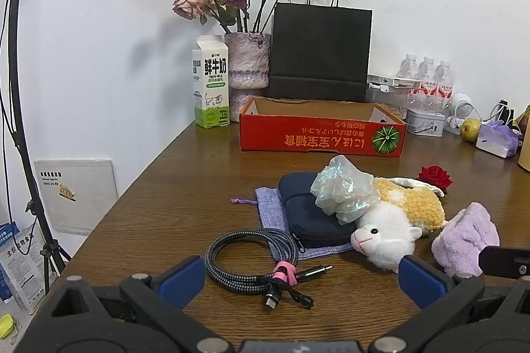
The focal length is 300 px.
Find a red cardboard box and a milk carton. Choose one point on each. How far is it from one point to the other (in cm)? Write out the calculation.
Red cardboard box: at (345, 128), depth ≈ 55.4 cm
Milk carton: at (210, 54), depth ≈ 64.2 cm
Difference across the image ≈ 35.6 cm
Depth difference = 64.2 - 55.4 = 8.8 cm
Total distance = sqrt(difference across the image^2 + depth difference^2) = sqrt(35.6^2 + 8.8^2) = 36.7 cm
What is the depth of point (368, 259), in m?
0.268
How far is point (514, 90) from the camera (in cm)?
87.2
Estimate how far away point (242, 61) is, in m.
0.689
